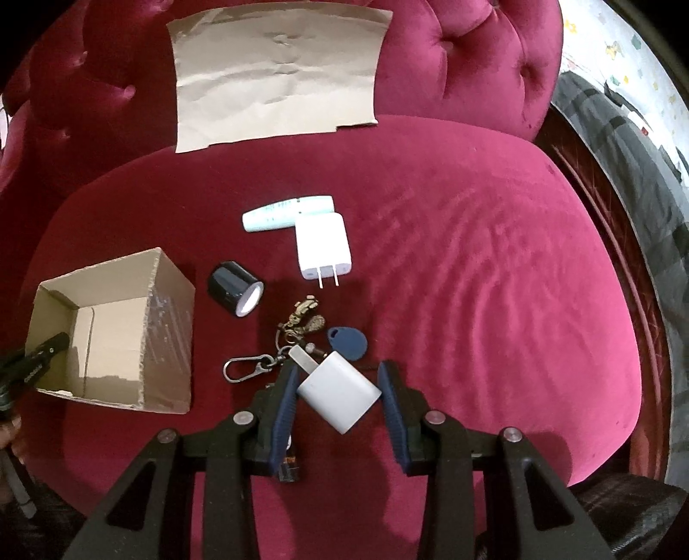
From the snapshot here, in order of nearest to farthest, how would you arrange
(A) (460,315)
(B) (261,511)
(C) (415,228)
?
1. (B) (261,511)
2. (A) (460,315)
3. (C) (415,228)

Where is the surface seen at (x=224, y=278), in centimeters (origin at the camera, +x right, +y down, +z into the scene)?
(-9.1, -1.6, 19.3)

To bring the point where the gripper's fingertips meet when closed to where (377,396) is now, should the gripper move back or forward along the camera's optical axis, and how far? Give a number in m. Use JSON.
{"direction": "back", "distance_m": 0.021}

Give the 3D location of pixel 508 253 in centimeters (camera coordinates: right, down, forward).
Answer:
(19.0, -5.0, 25.3)

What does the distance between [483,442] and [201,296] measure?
238 mm

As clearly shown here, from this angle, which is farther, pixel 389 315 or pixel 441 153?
pixel 441 153

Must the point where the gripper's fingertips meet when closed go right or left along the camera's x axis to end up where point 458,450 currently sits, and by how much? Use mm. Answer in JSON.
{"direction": "right", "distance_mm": 31}

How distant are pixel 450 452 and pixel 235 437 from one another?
0.06 m

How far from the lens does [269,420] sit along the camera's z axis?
0.242ft

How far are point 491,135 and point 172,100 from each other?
0.55m

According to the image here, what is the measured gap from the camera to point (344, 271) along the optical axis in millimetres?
226

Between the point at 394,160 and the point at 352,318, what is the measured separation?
212 mm

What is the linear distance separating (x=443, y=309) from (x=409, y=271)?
0.05m

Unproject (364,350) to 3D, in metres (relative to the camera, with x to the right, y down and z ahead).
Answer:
(0.019, 0.041, 0.206)

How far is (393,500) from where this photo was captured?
0.536ft

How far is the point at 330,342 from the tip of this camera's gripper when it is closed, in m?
0.08

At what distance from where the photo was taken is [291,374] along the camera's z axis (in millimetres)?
103

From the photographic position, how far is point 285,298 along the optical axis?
0.23m

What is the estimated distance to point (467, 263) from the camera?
245 millimetres

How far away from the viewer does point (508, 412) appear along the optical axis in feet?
0.63

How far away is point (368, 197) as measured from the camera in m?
0.27

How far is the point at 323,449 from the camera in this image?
0.591 ft

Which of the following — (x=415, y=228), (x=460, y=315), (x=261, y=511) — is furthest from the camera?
(x=415, y=228)

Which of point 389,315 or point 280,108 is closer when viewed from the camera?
point 389,315

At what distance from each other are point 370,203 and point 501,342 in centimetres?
19.3

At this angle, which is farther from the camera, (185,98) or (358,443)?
(185,98)

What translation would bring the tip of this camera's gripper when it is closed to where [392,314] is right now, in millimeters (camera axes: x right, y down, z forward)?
(44, -23, 93)
